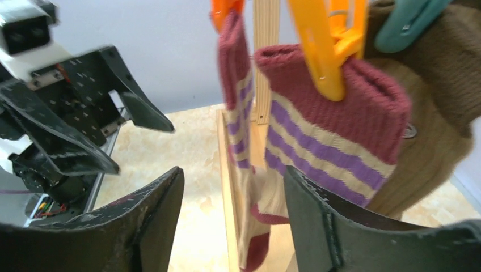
Q: Taking the orange clip at (325,42) as reference, does the olive-brown sock at (434,136) lie to the right or left of it in the picture?
A: right
Q: quick one: does the orange clip at (325,42) move right or left to get to the teal clip at (403,24)?
A: right
Q: In the wrist camera image, which vertical direction is the teal clip at (403,24) from the olive-brown sock at (434,136)? Reply with down or up.
A: up
Q: Hey, in this wrist-cam shot, is the orange clip at (325,42) down or up from the olive-brown sock at (434,136)?
A: up
